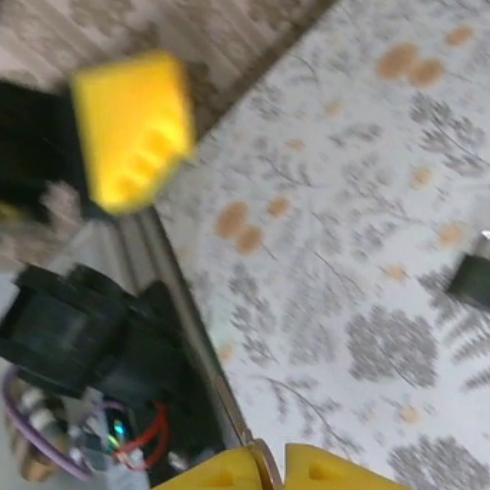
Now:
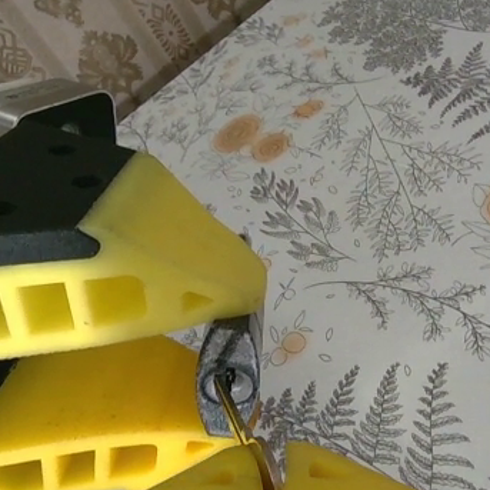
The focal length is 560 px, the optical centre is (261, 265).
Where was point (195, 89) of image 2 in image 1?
[353, 18]
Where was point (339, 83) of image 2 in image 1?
[487, 9]
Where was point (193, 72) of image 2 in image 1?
[350, 1]
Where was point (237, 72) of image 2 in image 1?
[392, 0]
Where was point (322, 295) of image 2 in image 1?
[472, 196]
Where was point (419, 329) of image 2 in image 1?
out of view
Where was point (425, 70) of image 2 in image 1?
out of view
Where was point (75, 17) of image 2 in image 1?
out of view
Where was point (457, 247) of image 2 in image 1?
out of view
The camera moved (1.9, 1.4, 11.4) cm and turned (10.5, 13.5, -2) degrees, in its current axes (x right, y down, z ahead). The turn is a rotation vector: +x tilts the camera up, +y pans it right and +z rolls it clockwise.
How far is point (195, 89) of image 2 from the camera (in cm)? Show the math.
Same point in image 1: (353, 18)
Lens distortion: small
With the camera's turn undone = (353, 18) rotated by (-10.5, -13.5, 2) degrees = (225, 136)
Shift in y = 136 - 89 = 47 px
Pixels from centre = 136 - 265 = -129 px
Depth = (focal length · move down - pixels from centre · move ahead) / shift = (560 · 1.4 - (-129) · 11.4) / 47 = (784 - (-1470.6)) / 47 = 2254.6 / 47 = 48.0 cm
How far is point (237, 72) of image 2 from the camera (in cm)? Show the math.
Same point in image 1: (392, 0)
Lens distortion: small
With the camera's turn undone = (392, 0) rotated by (-10.5, -13.5, 2) degrees = (260, 124)
Shift in y = 124 - 72 = 52 px
Pixels from centre = 124 - 265 = -141 px
Depth = (focal length · move down - pixels from centre · move ahead) / shift = (560 · 1.4 - (-141) · 11.4) / 52 = (784 - (-1607.4)) / 52 = 2391.4 / 52 = 46.0 cm
